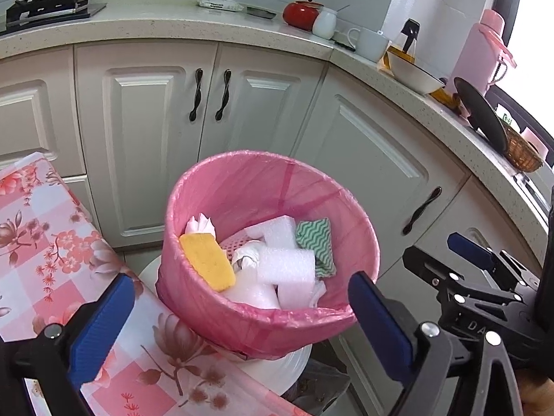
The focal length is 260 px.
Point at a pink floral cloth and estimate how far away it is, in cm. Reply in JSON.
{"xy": [26, 238], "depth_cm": 24.2}
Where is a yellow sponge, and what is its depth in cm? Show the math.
Location: (208, 259)
Edge pixels: (191, 233), (228, 288)
Size in the image = sqrt((228 - 191)^2 + (288 - 233)^2) = 66 px
True size: about 6.9 cm
Distance = focal length * true size / size in the image = 260 * 6.9 / 66 = 27.2 cm
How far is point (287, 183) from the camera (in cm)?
37.1
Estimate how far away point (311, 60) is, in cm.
56.7
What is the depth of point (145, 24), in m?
0.36
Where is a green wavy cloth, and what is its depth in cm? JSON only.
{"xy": [312, 234], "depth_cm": 33.8}
